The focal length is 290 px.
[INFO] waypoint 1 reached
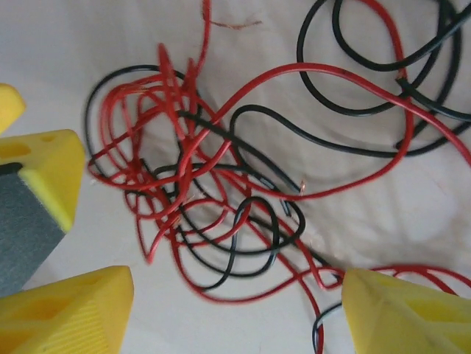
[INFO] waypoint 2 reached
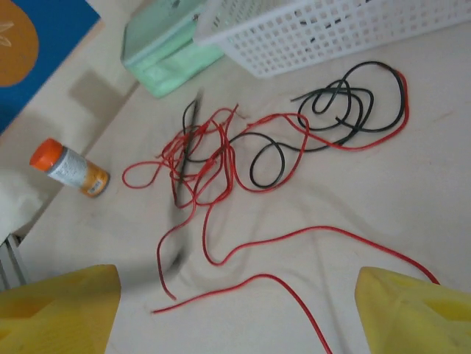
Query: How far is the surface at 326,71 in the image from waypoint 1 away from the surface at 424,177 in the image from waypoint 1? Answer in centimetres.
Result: Approximately 7.2 cm.
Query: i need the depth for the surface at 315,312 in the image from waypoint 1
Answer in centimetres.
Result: Its depth is about 18.0 cm.
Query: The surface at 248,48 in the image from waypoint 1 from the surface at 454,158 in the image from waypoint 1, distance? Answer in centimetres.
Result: About 11.6 cm, straight-line.
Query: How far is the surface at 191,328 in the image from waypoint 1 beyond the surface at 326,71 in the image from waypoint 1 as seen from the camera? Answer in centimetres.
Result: My estimate is 9.8 cm.
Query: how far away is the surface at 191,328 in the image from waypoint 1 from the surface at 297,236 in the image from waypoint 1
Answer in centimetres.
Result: Roughly 12.5 cm.
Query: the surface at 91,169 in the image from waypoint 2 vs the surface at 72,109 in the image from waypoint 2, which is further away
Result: The farther one is the surface at 72,109 in the image from waypoint 2.
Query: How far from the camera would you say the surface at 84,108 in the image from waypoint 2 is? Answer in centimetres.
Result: It's 65.3 cm away.
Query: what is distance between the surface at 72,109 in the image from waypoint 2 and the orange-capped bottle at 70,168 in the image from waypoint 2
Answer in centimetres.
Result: 25.7 cm
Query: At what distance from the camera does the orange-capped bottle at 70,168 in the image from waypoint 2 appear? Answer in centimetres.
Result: About 44.6 cm.
